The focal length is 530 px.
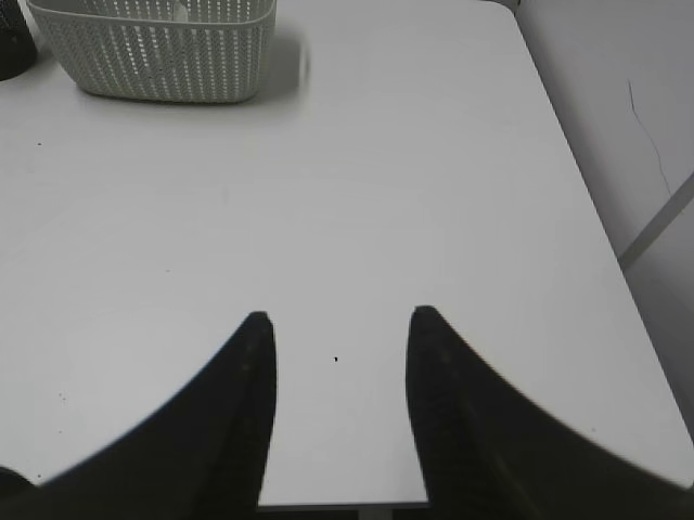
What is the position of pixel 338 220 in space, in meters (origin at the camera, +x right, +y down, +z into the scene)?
(-0.009, -0.016, 0.429)

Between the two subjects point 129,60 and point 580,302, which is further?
point 129,60

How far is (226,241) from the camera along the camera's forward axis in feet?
1.340

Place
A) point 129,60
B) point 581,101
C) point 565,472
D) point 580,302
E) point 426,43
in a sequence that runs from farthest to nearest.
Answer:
point 426,43, point 581,101, point 129,60, point 580,302, point 565,472

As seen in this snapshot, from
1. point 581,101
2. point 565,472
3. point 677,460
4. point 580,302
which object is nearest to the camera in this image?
point 565,472

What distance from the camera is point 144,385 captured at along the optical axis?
0.336 metres

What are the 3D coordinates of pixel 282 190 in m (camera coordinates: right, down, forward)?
(-0.056, -0.042, 0.445)

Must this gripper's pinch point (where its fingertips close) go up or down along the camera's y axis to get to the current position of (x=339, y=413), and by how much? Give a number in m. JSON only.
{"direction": "down", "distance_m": 0.083}

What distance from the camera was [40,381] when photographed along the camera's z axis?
332 mm

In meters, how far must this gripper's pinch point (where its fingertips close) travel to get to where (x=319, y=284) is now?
0.270

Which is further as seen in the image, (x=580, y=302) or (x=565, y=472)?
(x=580, y=302)

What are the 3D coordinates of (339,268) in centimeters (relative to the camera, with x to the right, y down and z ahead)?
(-0.7, 2.1, 40.1)

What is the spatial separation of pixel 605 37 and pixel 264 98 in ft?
1.089

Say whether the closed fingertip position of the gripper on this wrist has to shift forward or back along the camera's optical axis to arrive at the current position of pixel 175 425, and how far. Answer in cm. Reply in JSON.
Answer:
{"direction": "back", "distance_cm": 4.6}

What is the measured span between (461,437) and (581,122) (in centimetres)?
53.3

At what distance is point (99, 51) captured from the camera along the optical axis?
44.8 cm

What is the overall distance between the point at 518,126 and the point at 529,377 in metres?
0.264

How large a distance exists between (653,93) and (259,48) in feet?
1.099

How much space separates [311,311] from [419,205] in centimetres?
13.6

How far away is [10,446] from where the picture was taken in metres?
0.308

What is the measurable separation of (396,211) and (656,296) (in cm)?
21.7

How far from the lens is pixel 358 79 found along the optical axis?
54.8 cm

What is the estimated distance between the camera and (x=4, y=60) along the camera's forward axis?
491mm

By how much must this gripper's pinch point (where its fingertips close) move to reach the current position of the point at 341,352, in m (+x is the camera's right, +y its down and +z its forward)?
(-0.005, 0.051, 0.237)

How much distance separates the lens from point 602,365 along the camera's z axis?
369 mm

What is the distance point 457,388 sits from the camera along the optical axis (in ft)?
0.280

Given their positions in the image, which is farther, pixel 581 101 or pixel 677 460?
pixel 581 101
